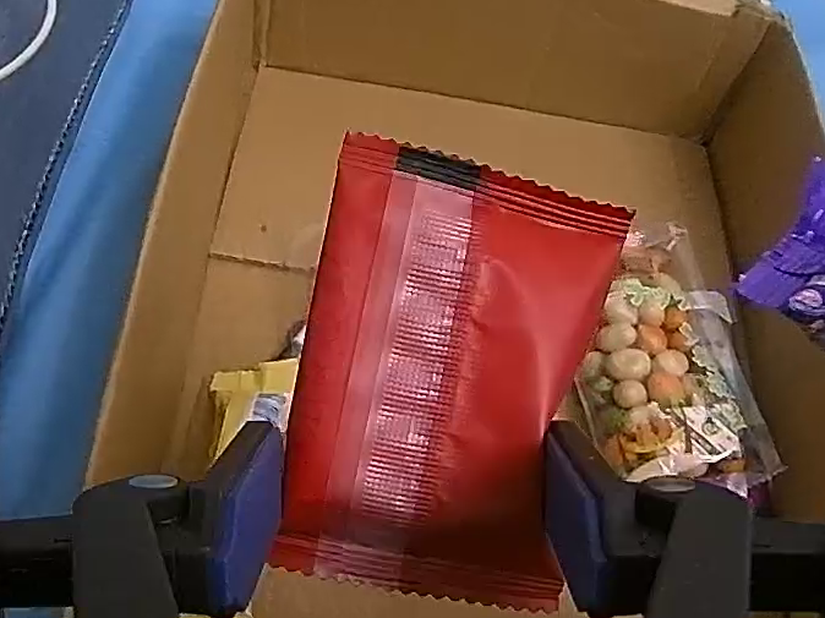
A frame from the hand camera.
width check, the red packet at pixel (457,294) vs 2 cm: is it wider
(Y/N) Y.
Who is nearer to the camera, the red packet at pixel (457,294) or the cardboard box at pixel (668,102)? Pretty sure it's the red packet.
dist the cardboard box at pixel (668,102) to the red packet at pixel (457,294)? I'd say 37.9 cm.
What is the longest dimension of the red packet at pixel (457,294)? I'd say 7.4 cm.
